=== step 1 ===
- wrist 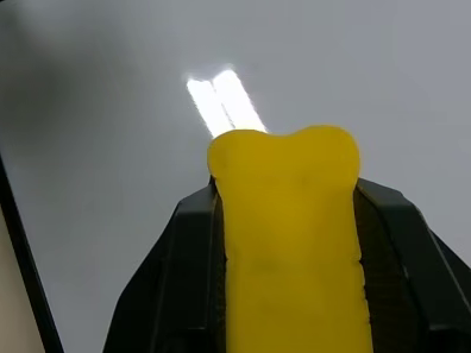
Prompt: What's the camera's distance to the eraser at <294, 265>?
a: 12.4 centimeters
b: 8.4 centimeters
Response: b

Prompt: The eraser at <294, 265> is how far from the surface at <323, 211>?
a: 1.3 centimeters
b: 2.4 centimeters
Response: a

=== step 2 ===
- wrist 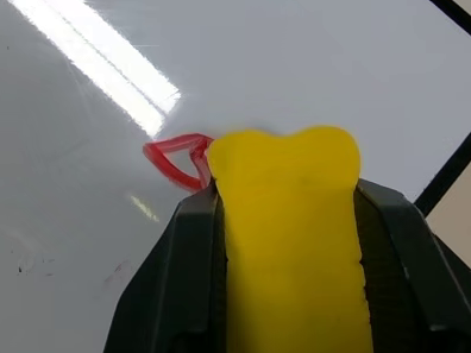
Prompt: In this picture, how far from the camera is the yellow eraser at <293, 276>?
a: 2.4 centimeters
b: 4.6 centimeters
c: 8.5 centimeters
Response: c

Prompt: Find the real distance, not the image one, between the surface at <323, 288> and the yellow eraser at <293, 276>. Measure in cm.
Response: 0.6 centimeters

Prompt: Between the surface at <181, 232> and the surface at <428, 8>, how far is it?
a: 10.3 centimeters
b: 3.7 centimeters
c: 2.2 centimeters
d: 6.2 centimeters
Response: a

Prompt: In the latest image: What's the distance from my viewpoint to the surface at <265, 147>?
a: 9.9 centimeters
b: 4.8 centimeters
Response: a

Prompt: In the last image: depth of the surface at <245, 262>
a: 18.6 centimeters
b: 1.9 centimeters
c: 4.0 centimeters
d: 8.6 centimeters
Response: d

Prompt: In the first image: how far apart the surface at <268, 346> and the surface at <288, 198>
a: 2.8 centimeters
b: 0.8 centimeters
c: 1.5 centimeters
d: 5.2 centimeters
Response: a

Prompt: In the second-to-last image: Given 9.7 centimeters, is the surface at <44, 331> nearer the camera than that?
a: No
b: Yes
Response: a

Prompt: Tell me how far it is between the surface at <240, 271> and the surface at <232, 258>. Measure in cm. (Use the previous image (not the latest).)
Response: 0.3 centimeters

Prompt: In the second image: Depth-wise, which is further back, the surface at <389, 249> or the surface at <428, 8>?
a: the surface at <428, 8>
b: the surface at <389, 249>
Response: a

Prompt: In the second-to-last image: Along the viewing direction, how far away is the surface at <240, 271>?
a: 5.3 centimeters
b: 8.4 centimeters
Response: b

